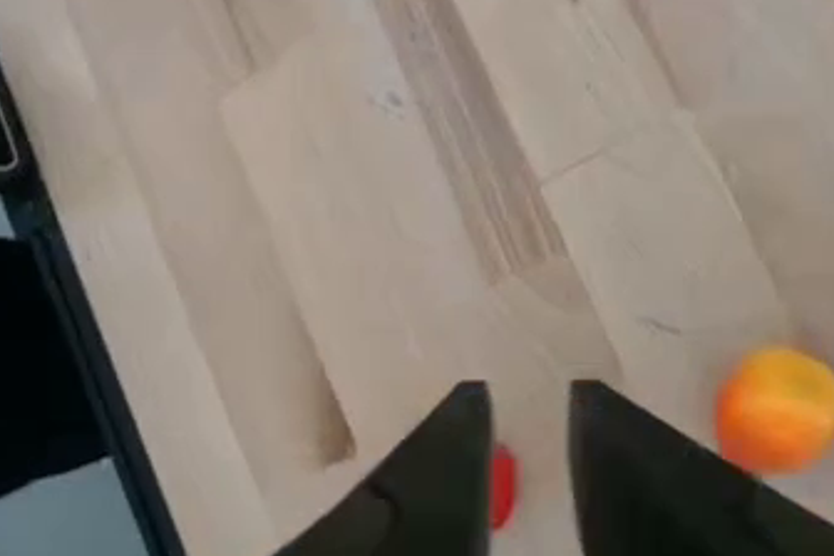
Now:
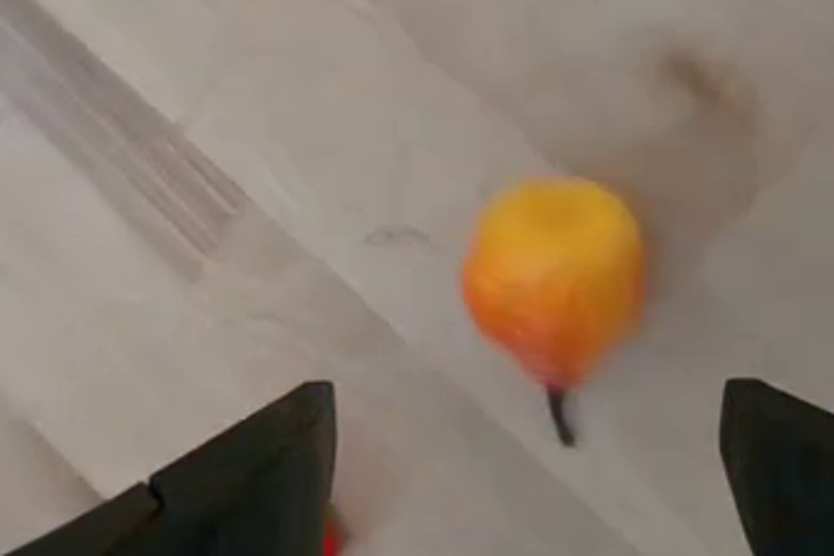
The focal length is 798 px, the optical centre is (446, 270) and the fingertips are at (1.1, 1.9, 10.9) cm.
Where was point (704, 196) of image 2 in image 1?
out of view
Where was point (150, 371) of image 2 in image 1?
[420, 324]
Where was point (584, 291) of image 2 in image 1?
[802, 436]
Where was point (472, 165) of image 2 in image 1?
[740, 310]
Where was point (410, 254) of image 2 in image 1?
[665, 342]
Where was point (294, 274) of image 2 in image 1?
[573, 315]
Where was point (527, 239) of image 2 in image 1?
[783, 390]
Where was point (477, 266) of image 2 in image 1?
[738, 387]
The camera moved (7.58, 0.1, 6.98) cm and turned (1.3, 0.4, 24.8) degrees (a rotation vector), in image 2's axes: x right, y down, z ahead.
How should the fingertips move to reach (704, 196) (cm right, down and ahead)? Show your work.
Match in image 1: out of view, so can't triangulate
Depth by eye ≈ 14.3 cm
Right of the camera = (x - centre x) * depth / focal length = (704 - 446) * 14.3 / 798 = 4.6 cm
Down from the camera = (y - centre y) * depth / focal length = (196 - 270) * 14.3 / 798 = -1.3 cm
From the fingertips = (right, down, depth) - fingertips = (4.6, -1.3, 14.3) - (1.1, 1.9, 10.9) = (3.5, -3.2, 3.4) cm
Between the fingers? no
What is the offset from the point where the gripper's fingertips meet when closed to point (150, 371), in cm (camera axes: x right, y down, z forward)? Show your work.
Match in image 1: (420, 324)
Lens distortion: small
Without the rotation = (420, 324) rotated by (-1.3, -0.4, -24.8) degrees = (444, 349)
Shift in x = 444 - 150 = 294 px
Pixels from centre = 444 - 446 = -2 px
Depth = (focal length * move right - pixels from centre * move ahead) / shift = (798 * 7.58 - (-2) * 6.98) / 294 = (6048.84 - (-13.96)) / 294 = 6062.8 / 294 = 20.6 cm
Right of the camera = (x - centre x) * depth / focal length = (150 - 446) * 20.6 / 798 = -7.6 cm
Down from the camera = (y - centre y) * depth / focal length = (371 - 270) * 20.6 / 798 = 2.6 cm
From the fingertips = (right, down, depth) - fingertips = (-7.6, 2.6, 20.6) - (1.1, 1.9, 10.9) = (-8.7, 0.7, 9.7) cm
Between the fingers? no
